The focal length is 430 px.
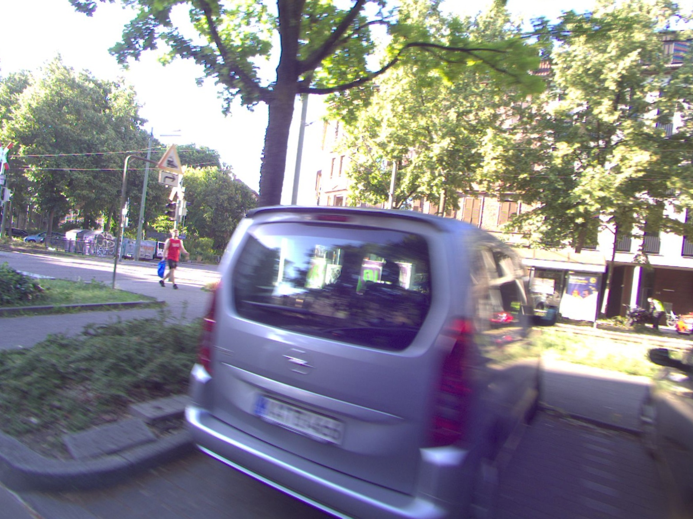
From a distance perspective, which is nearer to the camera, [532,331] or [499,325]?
[499,325]

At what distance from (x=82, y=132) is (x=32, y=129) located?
407 inches

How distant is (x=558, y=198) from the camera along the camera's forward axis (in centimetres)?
1843

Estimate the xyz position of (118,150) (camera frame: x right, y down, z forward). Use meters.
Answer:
(-17.89, -8.23, 33.13)

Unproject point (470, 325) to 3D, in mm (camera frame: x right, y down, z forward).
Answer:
(557, 288, 1945)

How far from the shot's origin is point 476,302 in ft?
6.38

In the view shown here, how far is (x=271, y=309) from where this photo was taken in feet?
8.60

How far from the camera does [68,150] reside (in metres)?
32.2

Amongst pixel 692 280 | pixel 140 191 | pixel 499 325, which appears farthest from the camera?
pixel 140 191

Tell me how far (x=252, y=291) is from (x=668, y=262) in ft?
114

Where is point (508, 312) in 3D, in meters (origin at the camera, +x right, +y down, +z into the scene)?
(0.94, 0.30, 2.52)

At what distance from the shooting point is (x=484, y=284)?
2070mm

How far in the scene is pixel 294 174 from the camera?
1280cm

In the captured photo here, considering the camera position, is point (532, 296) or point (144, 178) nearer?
point (532, 296)

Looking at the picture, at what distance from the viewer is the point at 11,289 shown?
7007mm

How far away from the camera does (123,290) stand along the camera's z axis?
11.2 m

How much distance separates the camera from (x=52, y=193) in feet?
112

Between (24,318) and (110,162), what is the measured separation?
2981cm

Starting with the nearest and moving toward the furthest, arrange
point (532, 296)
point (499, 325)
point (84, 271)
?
point (499, 325)
point (532, 296)
point (84, 271)

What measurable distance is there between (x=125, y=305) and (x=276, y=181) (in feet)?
15.5

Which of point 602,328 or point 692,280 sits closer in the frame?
point 602,328

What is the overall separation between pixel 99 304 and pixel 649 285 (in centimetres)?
4213

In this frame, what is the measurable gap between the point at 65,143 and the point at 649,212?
38816mm
